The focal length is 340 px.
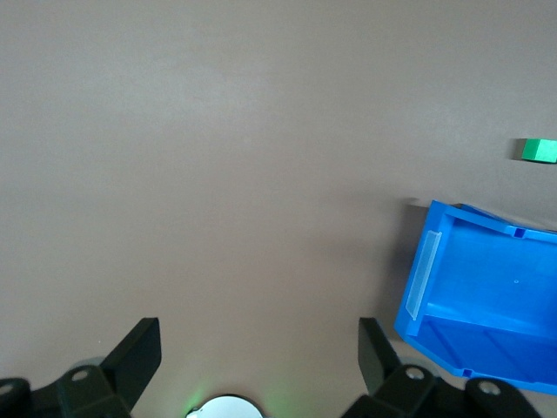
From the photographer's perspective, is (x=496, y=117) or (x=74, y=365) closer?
(x=496, y=117)

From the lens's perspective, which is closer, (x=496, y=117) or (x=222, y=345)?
(x=496, y=117)

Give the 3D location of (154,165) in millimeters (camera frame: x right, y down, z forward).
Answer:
(-228, -85, 608)

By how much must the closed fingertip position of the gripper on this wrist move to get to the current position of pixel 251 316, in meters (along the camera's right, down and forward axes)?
(-0.048, 0.142, 0.499)

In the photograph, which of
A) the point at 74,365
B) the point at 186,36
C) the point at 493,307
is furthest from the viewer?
the point at 74,365

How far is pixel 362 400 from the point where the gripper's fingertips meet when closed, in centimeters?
8.5

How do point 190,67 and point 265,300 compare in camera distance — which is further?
point 265,300

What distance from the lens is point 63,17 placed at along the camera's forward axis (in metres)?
0.561

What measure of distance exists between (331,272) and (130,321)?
1.362 ft

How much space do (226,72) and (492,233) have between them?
0.545m

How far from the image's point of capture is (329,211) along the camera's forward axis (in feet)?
2.003

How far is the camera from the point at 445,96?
558 millimetres

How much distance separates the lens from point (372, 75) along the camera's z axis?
557 millimetres

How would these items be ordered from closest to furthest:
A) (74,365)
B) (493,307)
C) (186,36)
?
(186,36) → (493,307) → (74,365)

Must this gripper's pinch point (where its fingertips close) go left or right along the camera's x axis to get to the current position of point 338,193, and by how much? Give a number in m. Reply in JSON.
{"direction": "right", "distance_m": 0.114}

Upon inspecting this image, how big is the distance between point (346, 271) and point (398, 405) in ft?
1.828

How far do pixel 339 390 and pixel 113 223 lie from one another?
0.560 metres

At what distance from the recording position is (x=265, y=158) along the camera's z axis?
596mm

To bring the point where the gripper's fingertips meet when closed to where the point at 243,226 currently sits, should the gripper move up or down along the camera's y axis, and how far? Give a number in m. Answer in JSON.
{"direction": "up", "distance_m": 0.036}

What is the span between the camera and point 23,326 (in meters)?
0.694

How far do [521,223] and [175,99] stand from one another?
0.648 metres

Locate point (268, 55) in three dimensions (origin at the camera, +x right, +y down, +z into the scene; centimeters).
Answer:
(-2.0, -26.2, 55.8)

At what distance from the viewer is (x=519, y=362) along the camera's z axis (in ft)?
1.805

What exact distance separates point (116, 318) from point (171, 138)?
0.382 m

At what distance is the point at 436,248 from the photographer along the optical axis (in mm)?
537

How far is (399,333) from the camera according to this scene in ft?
1.973

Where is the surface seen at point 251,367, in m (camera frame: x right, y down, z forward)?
(-0.059, 0.316, 0.688)
